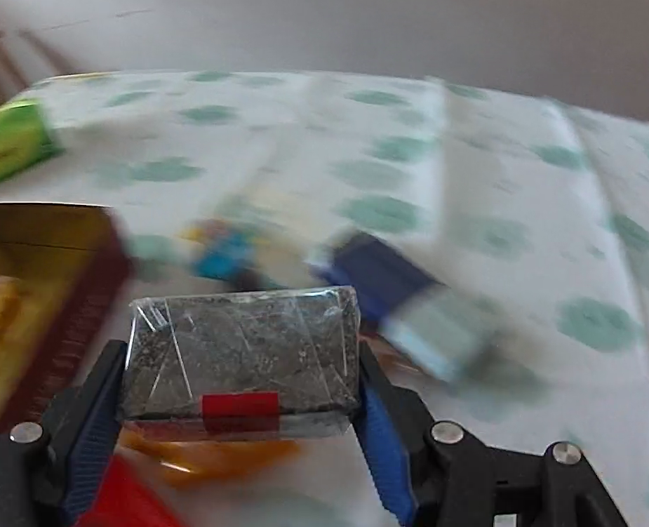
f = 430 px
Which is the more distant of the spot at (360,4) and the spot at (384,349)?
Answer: The spot at (360,4), I'd say.
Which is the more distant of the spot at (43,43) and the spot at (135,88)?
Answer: The spot at (43,43), I'd say.
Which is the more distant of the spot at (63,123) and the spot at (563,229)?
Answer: The spot at (63,123), I'd say.
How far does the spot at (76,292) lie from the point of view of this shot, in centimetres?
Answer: About 22.5 cm from the camera.
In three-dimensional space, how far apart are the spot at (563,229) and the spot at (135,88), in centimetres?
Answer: Roughly 57.5 cm.
